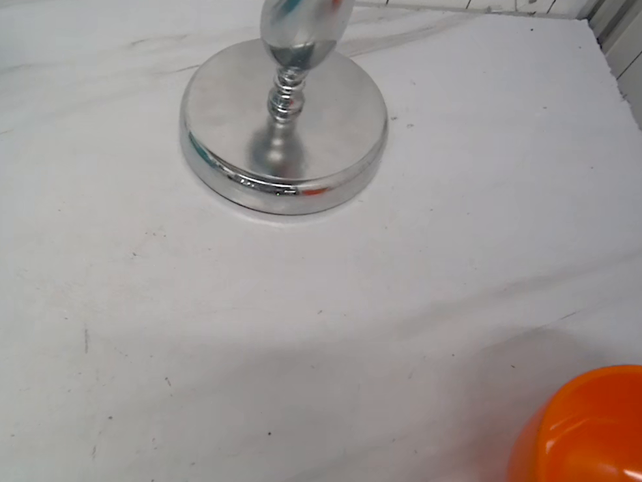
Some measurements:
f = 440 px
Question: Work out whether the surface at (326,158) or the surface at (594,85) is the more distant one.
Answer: surface at (594,85)

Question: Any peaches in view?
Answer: no

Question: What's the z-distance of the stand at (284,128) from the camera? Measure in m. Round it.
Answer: 0.31

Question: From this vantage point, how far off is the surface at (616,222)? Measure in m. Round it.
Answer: 0.35

